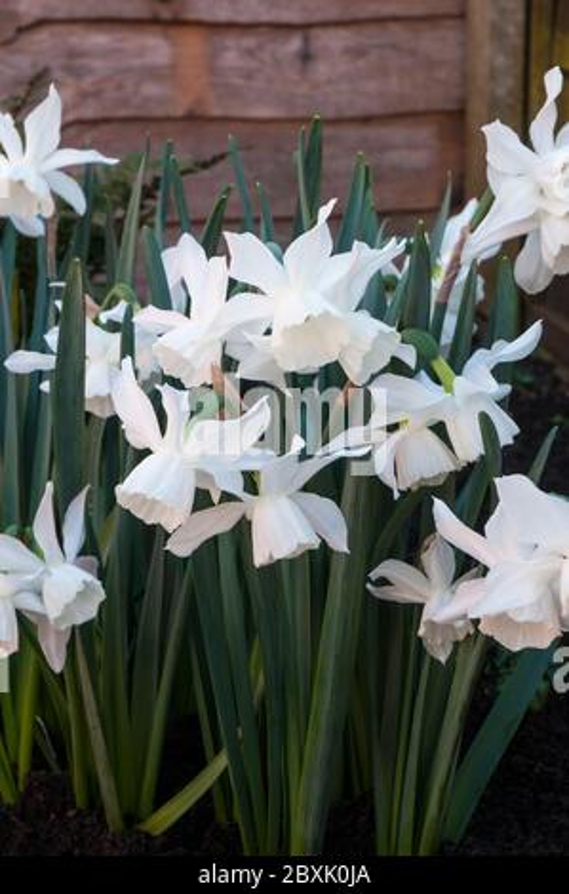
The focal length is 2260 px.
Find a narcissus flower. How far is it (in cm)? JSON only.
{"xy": [274, 512], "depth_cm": 93.7}
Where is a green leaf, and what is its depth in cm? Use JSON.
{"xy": [71, 390], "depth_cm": 102.7}
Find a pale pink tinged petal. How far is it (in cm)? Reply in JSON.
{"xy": [136, 409], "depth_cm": 94.9}
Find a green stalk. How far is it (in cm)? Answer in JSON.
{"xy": [333, 676], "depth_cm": 103.4}
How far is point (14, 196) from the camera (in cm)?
114.6
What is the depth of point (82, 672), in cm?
106.1
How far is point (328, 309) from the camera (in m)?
0.92
